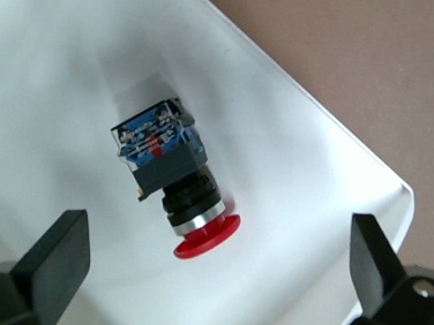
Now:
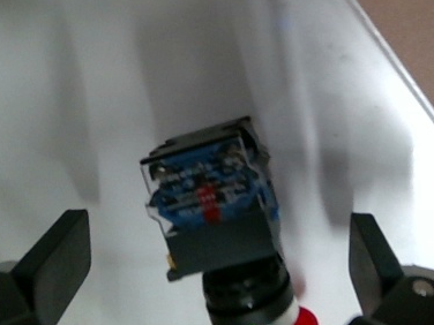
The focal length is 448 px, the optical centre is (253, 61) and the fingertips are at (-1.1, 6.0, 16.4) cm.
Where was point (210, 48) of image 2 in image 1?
[146, 60]
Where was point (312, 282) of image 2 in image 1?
[238, 201]
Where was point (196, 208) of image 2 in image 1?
[147, 150]
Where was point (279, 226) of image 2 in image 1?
[205, 158]
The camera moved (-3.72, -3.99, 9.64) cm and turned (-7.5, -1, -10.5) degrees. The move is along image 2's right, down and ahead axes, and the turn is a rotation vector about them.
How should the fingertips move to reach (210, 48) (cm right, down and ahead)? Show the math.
In image 1: (146, 60)
Lens distortion: small
With the camera's turn undone = (146, 60) rotated by (7.5, 1, 10.5) degrees = (160, -18)
Disparity in y = -18 − 48 = -66 px
Pixels from centre = -18 − 61 = -79 px
Depth = (focal length × move down − pixels from centre × move ahead) ÷ disparity = (448 × (-3.99) − (-79) × 9.64) ÷ (-66) = (-1787.52 − (-761.56)) ÷ (-66) = -1025.96 ÷ (-66) = 15.5 cm
Right of the camera = (x − centre x) × depth ÷ focal length = (210 − 253) × 15.5 ÷ 448 = -1.5 cm
Down from the camera = (y − centre y) × depth ÷ focal length = (48 − 61) × 15.5 ÷ 448 = -0.4 cm
Offset = (right, down, depth) − fingertips = (-1.5, -0.4, 15.5) − (-1.1, 6.0, 16.4) = (-0.4, -6.4, -0.9) cm
Between the fingers? no
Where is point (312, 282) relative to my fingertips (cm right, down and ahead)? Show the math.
In image 1: (238, 201)
Lens distortion: small
With the camera's turn undone = (238, 201) rotated by (7.5, 1, 10.5) degrees = (227, 135)
Disparity in y = 135 − 282 = -147 px
Pixels from centre = 135 − 61 = 74 px
Depth = (focal length × move down − pixels from centre × move ahead) ÷ disparity = (448 × (-3.99) − 74 × 9.64) ÷ (-147) = (-1787.52 − 713.36) ÷ (-147) = -2500.88 ÷ (-147) = 17.0 cm
Right of the camera = (x − centre x) × depth ÷ focal length = (312 − 253) × 17.0 ÷ 448 = 2.2 cm
Down from the camera = (y − centre y) × depth ÷ focal length = (282 − 61) × 17.0 ÷ 448 = 8.4 cm
Offset = (right, down, depth) − fingertips = (2.2, 8.4, 17.0) − (-1.1, 6.0, 16.4) = (3.3, 2.4, 0.6) cm
Between the fingers? no
